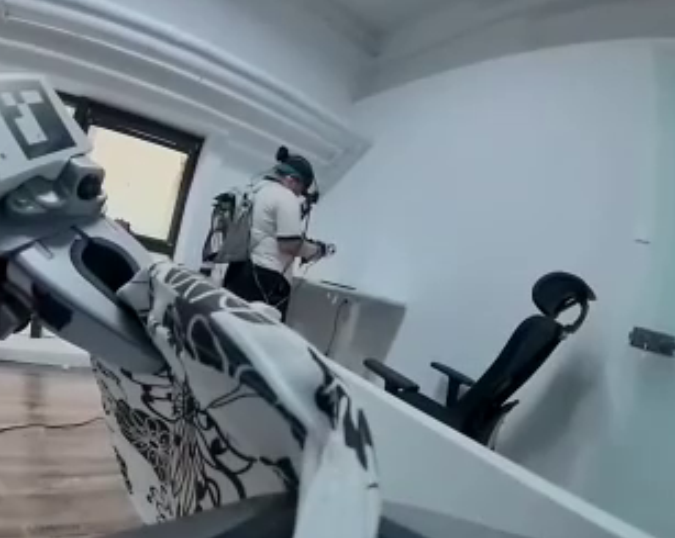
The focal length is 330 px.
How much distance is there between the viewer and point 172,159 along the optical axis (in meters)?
2.35

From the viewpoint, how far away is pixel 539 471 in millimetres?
1105

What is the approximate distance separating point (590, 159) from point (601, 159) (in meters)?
0.05

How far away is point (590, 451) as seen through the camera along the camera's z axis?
0.99 meters

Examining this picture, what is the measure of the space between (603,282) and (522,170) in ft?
2.24

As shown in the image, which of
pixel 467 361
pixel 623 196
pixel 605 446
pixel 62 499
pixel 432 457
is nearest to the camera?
pixel 432 457

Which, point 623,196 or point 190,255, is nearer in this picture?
point 623,196

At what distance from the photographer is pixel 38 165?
0.14m

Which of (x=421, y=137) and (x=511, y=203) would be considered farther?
(x=421, y=137)

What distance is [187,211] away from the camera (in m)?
2.31

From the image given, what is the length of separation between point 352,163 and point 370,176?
0.28m

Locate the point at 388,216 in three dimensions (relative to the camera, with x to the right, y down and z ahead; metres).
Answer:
(0.329, -0.349, 2.179)

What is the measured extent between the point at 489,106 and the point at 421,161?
51.9cm

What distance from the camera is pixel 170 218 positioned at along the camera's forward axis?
2403 millimetres

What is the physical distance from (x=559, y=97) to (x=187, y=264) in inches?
99.33

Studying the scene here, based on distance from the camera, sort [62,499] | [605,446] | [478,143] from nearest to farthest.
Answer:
1. [62,499]
2. [605,446]
3. [478,143]

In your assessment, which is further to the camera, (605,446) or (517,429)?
(517,429)

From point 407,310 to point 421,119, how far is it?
1.29 m

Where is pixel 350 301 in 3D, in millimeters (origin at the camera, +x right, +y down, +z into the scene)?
(74, 179, 1805)

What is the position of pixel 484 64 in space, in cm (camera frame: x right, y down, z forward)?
(89.1, -128.7, 186.0)

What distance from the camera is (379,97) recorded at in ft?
8.43

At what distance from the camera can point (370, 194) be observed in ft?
7.75

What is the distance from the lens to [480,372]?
1454 millimetres
